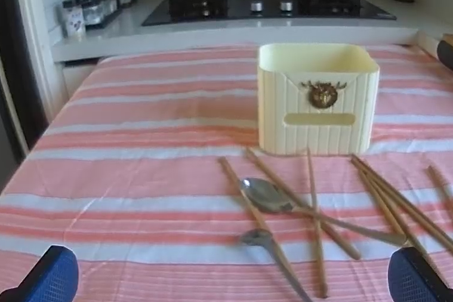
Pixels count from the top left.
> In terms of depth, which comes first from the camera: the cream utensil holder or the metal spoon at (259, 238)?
the metal spoon
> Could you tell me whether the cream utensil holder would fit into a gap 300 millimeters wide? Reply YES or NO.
YES
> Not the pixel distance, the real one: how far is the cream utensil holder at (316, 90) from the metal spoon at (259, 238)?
Straight line: 196 millimeters.
